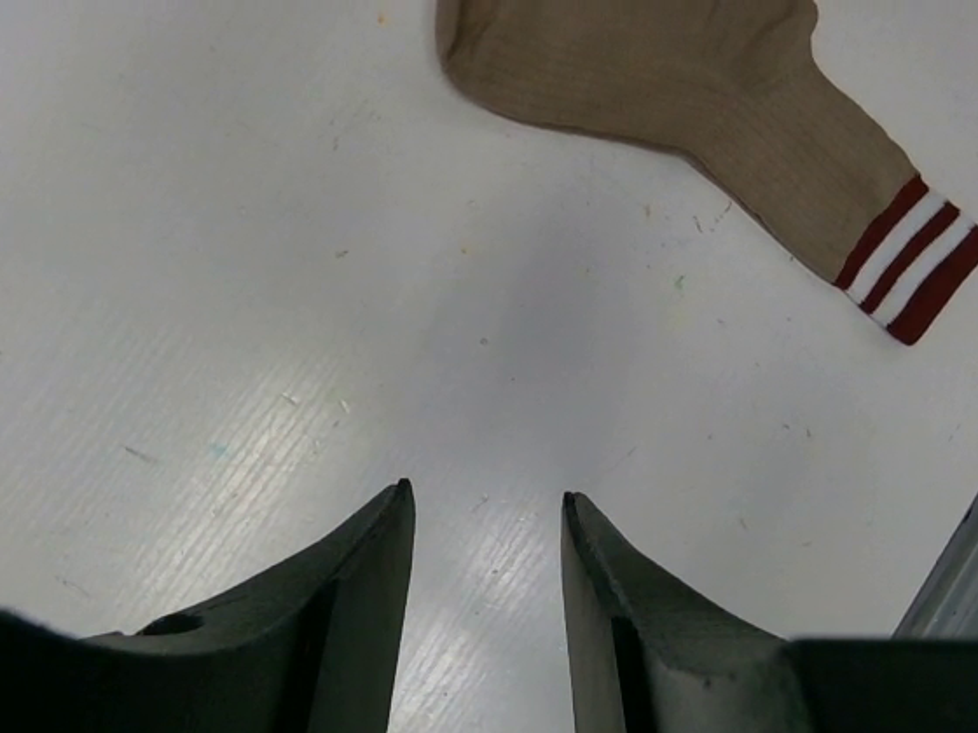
Is 20 cm more than the distance from the fingertips to the tan-brown ribbed fabric sock? Answer yes or no.
Answer:
No.
Is the cuff to the gripper's left or to its right?
Answer:
Looks like right.
If we only count the gripper's forward direction, how far is the cuff from the fingertips?
Answer:
Roughly 21.6 cm.
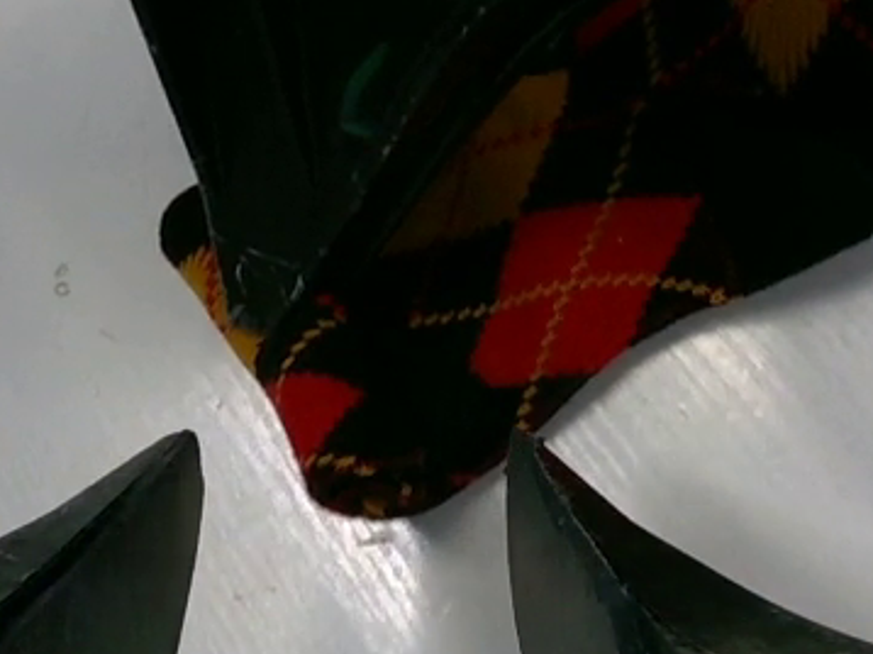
Is 12 cm more than the distance from the fingertips to the argyle sock near (708, 142)? Answer yes or no.
Answer:
Yes.
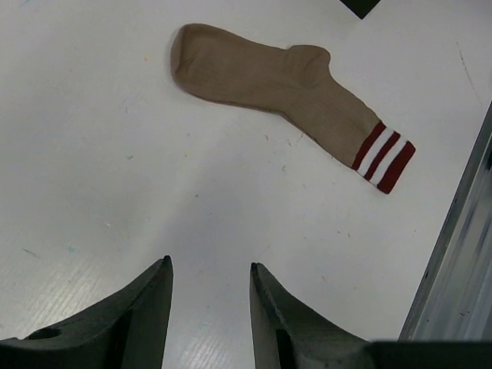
Is 10 cm more than the distance from the fingertips to the cuff? Answer yes or no.
Answer:
No.
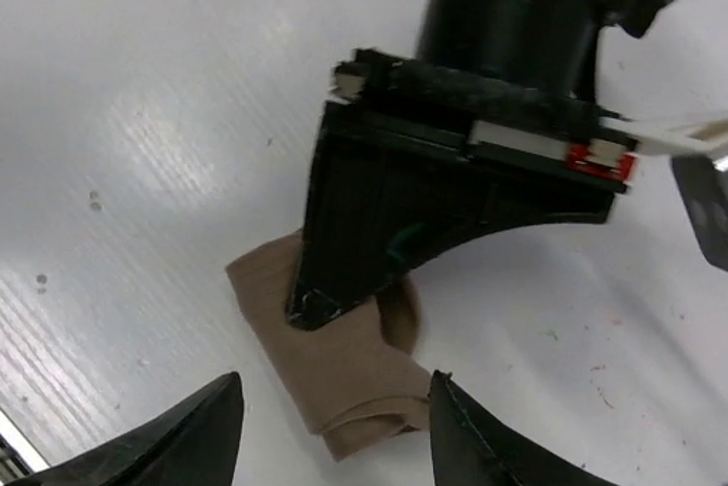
Is 4.9 cm more than the distance from the fingertips to the tan-brown ribbed fabric sock? Answer yes or no.
Answer:
No.
